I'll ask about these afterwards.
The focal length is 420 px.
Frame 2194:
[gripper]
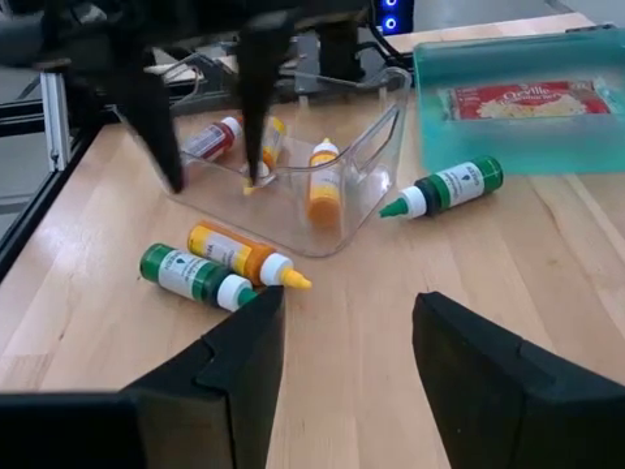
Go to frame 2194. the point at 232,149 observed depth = 49 cm
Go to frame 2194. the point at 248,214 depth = 43 cm
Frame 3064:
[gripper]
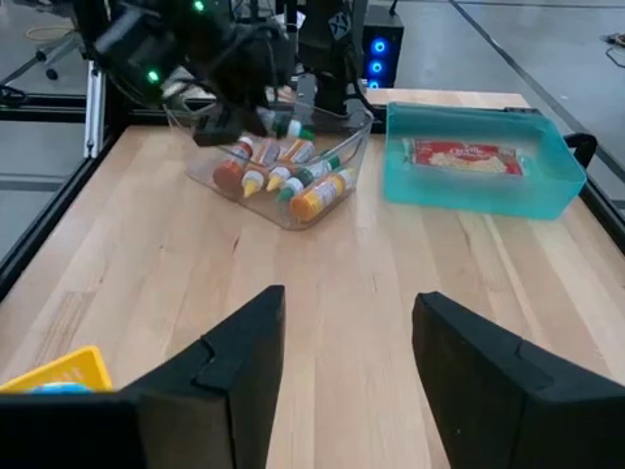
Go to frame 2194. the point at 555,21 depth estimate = 67 cm
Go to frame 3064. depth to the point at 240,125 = 47 cm
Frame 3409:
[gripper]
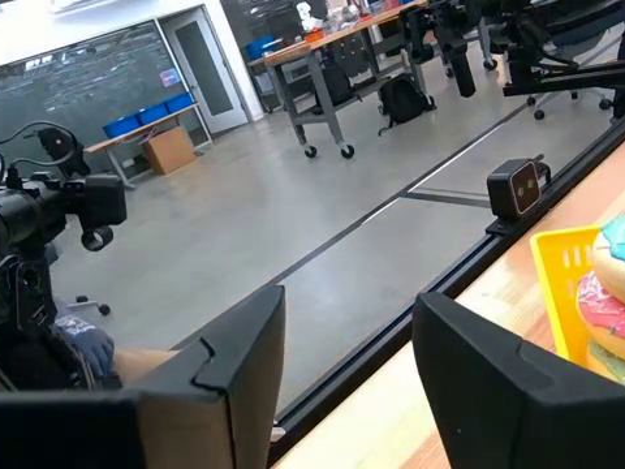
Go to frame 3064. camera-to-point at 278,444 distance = 34 cm
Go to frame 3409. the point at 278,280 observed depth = 229 cm
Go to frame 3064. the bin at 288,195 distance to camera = 53 cm
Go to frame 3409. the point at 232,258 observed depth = 274 cm
